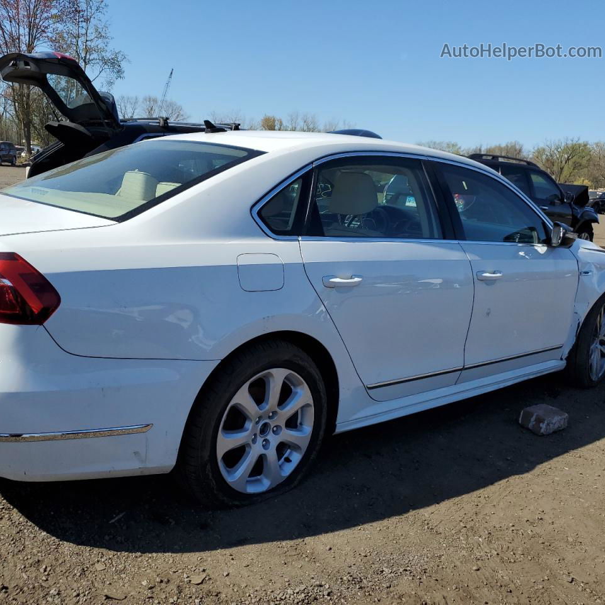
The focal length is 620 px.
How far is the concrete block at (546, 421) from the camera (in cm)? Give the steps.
Opposite edges: (520, 413), (566, 427)
Actual span ≈ 30.0 cm
Span in pixels = √((566 - 520)² + (427 - 413)²) = 48 px
Distance from the camera = focal length × actual span / span in pixels = 620 × 30.0 / 48 = 387.5 cm
